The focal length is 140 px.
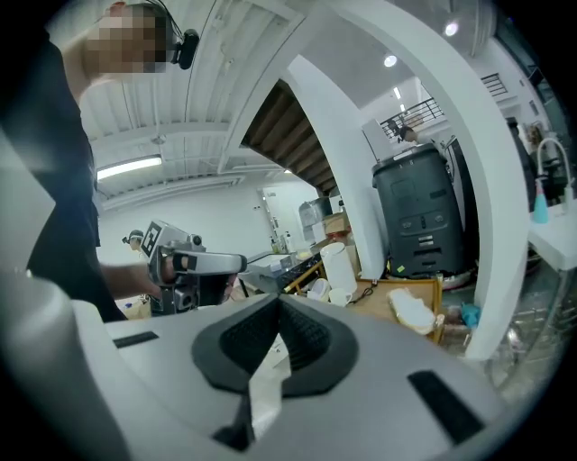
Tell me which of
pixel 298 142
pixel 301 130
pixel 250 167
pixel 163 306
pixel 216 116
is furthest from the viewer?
pixel 250 167

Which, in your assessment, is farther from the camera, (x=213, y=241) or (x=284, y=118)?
(x=213, y=241)

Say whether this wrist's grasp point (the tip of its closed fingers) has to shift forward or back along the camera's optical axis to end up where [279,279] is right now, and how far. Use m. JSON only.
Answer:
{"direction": "forward", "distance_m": 0.616}

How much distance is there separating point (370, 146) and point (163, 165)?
11.775 feet

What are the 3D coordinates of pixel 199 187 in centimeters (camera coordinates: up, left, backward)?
(99.6, 190.3, -283.9)

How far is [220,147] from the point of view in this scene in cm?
219.5

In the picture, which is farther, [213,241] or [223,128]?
[213,241]

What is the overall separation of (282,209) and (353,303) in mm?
3634

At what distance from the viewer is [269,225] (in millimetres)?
3752

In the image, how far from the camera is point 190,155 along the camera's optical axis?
6.739ft

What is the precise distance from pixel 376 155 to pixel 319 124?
1.341m

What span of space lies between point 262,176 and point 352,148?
3129mm

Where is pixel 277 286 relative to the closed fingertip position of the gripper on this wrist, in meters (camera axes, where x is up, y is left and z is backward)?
(-0.256, 0.014, -0.600)

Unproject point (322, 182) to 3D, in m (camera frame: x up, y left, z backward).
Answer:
(1.089, -0.937, -2.922)

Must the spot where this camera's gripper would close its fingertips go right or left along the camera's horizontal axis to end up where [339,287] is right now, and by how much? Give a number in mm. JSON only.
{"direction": "right", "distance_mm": 308}

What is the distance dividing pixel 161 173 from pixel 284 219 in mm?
3261

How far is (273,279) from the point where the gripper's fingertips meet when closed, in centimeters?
66.0

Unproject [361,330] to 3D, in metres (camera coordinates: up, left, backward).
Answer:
(-0.053, -0.042, -0.055)

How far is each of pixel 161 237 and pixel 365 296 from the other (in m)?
0.782

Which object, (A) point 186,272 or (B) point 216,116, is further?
(B) point 216,116

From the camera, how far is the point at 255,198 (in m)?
3.678

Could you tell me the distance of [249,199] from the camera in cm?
357.7

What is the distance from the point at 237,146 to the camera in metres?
2.058

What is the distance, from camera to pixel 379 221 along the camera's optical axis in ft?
3.864

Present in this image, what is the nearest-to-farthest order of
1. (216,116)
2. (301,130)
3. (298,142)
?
(216,116) → (301,130) → (298,142)

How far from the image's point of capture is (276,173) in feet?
12.892

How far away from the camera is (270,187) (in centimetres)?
395.6
